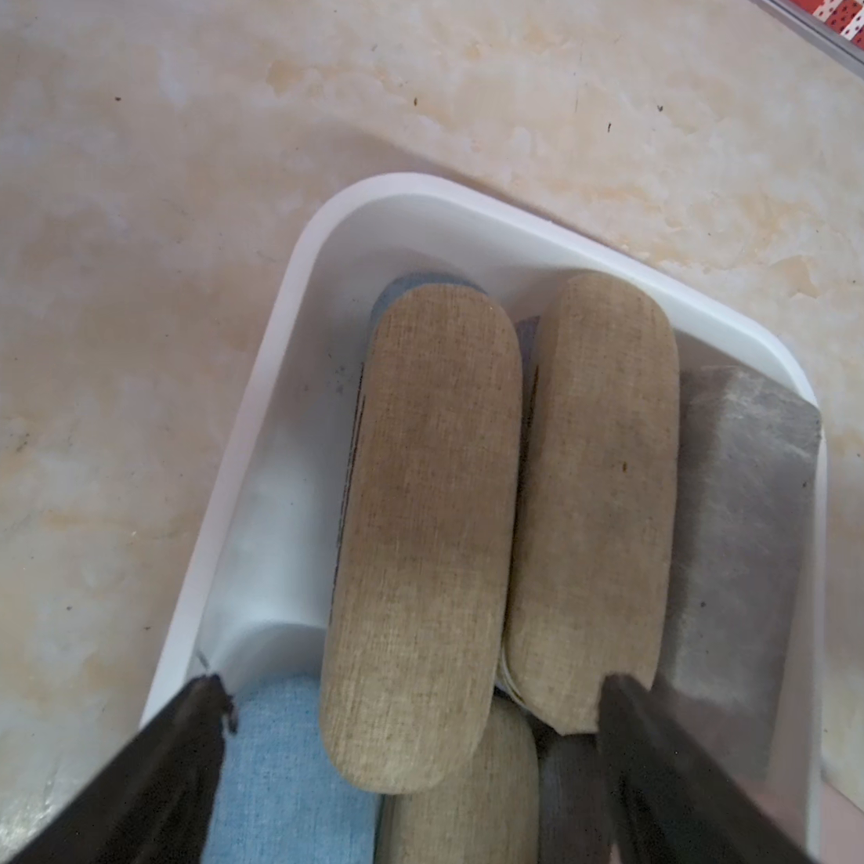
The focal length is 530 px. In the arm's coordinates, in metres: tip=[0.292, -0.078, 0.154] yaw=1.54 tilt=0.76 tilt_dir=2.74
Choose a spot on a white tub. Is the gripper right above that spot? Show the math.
White tub: pixel (403, 224)
Where the gripper would land: (327, 634)
Error right in the picture ≈ 0.027 m
Error up in the picture ≈ 0.140 m
Picture right, in the arm's axes = (cos(yaw), sin(yaw)) = (cos(1.54), sin(1.54)) = (0.031, 1.000)
Picture up, in the arm's axes = (-sin(yaw), cos(yaw)) = (-1.000, 0.031)
Move = error right * picture right + error up * picture up = 0.027 * (0.031, 1.000) + 0.140 * (-1.000, 0.031) = (-0.139, 0.031) m
Goal = tip + move = (0.292, -0.078) + (-0.139, 0.031) = (0.153, -0.047) m
Length of the move = sqrt((-0.139)^2 + 0.031^2) = 0.142 m
Lined up (within 0.02 m)? 0.142 >= 0.02, so no
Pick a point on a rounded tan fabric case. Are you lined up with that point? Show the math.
Rounded tan fabric case: pixel (428, 511)
Where the gripper would land: (327, 634)
Error right in the picture ≈ 0.030 m
Error up in the picture ≈ 0.035 m
Picture right, in the arm's axes = (cos(yaw), sin(yaw)) = (cos(1.54), sin(1.54)) = (0.031, 1.000)
Picture up, in the arm's axes = (-sin(yaw), cos(yaw)) = (-1.000, 0.031)
Move = error right * picture right + error up * picture up = 0.030 * (0.031, 1.000) + 0.035 * (-1.000, 0.031) = (-0.034, 0.031) m
Goal = tip + move = (0.292, -0.078) + (-0.034, 0.031) = (0.258, -0.047) m
Length of the move = sqrt((-0.034)^2 + 0.031^2) = 0.046 m
Lined up (within 0.02 m)? 0.046 >= 0.02, so no
